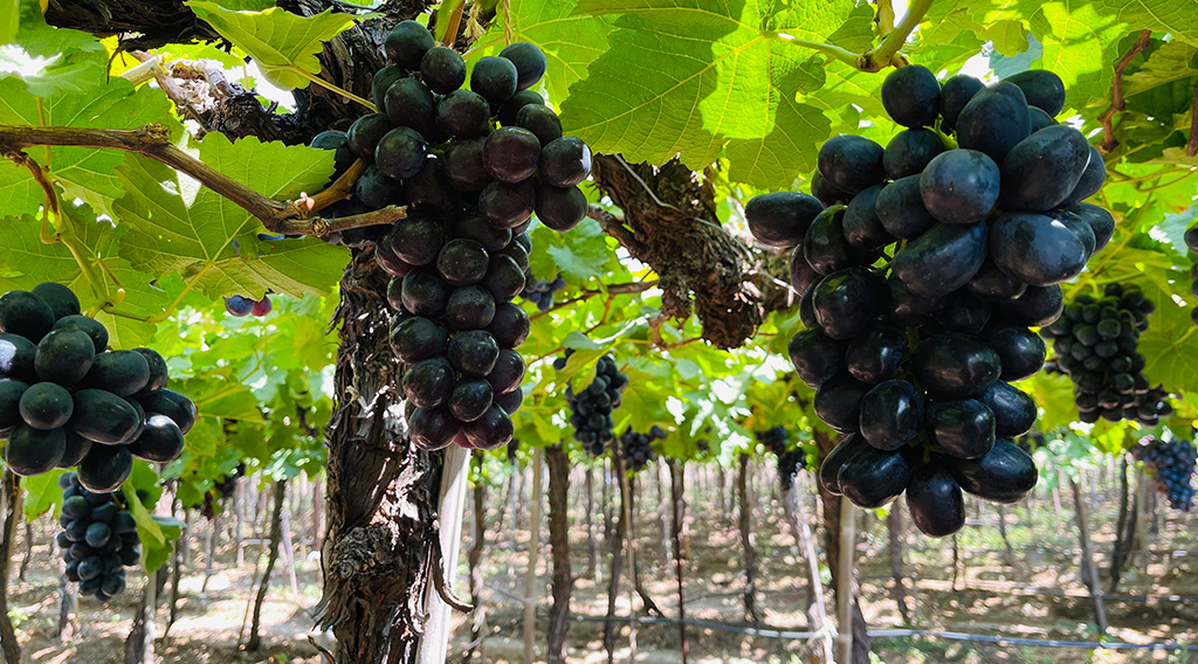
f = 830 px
**Range to the grape cluster stem at x=1117, y=91? A rough figure will do.**
573 mm

**The point at x=100, y=165 closer than 300 mm to the lens? Reply YES or NO.**
NO

**From the camera, how far is the grape bunch at x=938, y=284? A rough figure will do.**
363 mm

**Is the camera closer to the point at x=957, y=380 than to the point at x=111, y=458? Reply YES or NO.**
YES

**More than 900 mm between the camera and the green grape leaf at x=222, y=223? Reply YES or NO.**
NO

